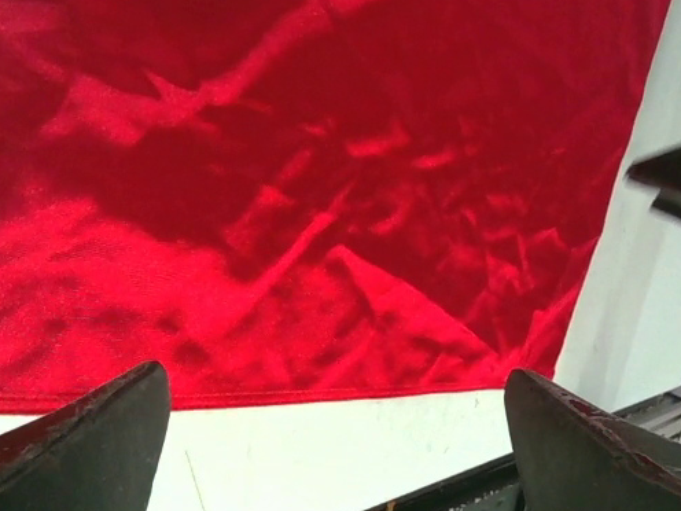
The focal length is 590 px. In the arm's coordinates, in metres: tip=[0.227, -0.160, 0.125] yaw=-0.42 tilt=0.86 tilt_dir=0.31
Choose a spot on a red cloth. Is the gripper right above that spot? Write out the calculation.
Red cloth: at (249, 179)
Where the gripper would land: (140, 282)
Offset right in the picture ≈ 0.053 m
Offset up in the picture ≈ 0.036 m
Picture right, in the arm's axes = (cos(yaw), sin(yaw)) = (cos(-0.42), sin(-0.42)) = (0.913, -0.408)
Picture up, in the arm's axes = (-sin(yaw), cos(yaw)) = (0.408, 0.913)
Move = offset right · picture right + offset up · picture up = 0.053 · (0.913, -0.408) + 0.036 · (0.408, 0.913) = (0.063, 0.011) m
New position = tip + move = (0.227, -0.160) + (0.063, 0.011) = (0.290, -0.149) m
Distance to move = √(0.063² + 0.011²) = 0.064 m
Lined up (within 0.02 m)? 0.064 ≥ 0.02, so no
